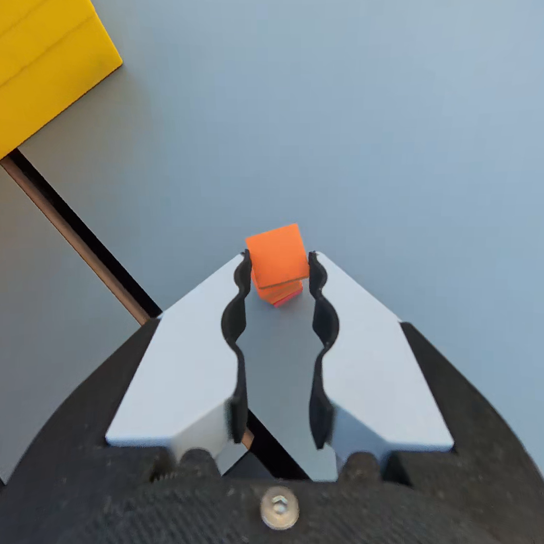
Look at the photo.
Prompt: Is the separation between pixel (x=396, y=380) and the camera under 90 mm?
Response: yes

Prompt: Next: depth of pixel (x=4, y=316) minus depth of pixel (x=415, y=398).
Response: By about 208 mm.

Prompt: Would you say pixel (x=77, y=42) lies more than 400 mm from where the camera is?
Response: no

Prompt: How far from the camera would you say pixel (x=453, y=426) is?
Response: I'd say 63 mm.

